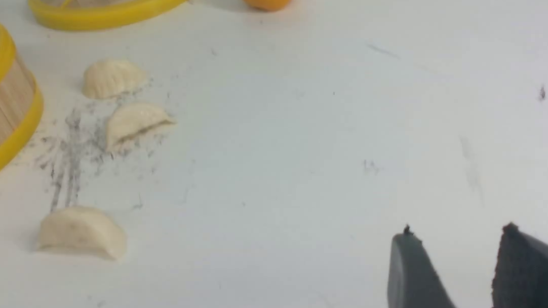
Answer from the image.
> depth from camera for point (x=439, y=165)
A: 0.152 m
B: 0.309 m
B: 0.309 m
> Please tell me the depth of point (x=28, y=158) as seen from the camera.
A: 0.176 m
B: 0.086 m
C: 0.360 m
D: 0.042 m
C: 0.360 m
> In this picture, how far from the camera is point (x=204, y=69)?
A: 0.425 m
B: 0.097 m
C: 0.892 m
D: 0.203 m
A: 0.425 m
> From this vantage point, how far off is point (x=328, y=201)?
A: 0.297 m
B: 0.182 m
A: 0.297 m
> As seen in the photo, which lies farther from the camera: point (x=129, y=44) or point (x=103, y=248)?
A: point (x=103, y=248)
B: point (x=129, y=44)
B: point (x=129, y=44)
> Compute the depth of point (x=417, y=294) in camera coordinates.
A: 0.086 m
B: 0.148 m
A: 0.086 m
